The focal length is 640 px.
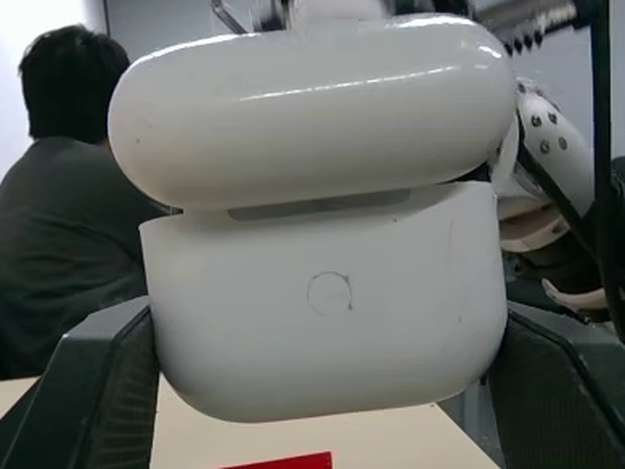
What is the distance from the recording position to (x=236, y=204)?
0.086 metres

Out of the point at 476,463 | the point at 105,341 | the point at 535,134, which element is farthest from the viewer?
the point at 476,463

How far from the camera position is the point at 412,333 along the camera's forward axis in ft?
0.283

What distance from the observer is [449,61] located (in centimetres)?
8.1

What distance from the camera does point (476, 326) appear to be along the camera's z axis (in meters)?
0.087

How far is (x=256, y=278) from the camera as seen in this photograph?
0.286ft

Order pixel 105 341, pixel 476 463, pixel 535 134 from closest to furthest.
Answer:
pixel 105 341
pixel 535 134
pixel 476 463

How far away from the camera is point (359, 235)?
88 millimetres

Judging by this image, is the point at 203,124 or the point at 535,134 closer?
the point at 203,124

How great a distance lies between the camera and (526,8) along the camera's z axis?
0.186 metres

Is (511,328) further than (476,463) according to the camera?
No

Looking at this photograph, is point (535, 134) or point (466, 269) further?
point (535, 134)

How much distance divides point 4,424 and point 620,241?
312 millimetres

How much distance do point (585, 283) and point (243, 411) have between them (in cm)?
27.9

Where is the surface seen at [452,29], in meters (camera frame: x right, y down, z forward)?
(0.017, -0.026, 0.084)

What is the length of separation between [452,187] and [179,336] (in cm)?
4.3

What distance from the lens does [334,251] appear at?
8.8cm

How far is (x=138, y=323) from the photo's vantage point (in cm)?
8.7

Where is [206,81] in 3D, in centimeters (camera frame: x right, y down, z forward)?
(-1.3, -1.9, 8.0)

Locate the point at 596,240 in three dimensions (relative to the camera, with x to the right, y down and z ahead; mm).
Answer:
(121, 3, 281)

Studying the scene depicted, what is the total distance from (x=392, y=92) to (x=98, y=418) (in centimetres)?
5.1
